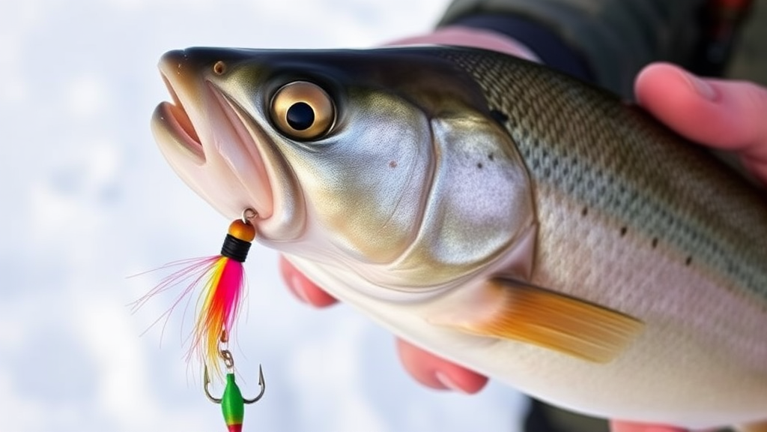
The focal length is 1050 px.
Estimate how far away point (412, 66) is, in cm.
32.8
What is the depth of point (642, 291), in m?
0.37
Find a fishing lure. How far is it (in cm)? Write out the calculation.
Pixel: (216, 311)
Opposite edges: (230, 223), (230, 431)
Apparent size = 431 - 223 = 208 px
True size ~ 6.3 cm
Distance from the camera = focal length * true size / apparent size = 1050 * 6.3 / 208 = 31.8 cm
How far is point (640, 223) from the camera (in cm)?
36.6
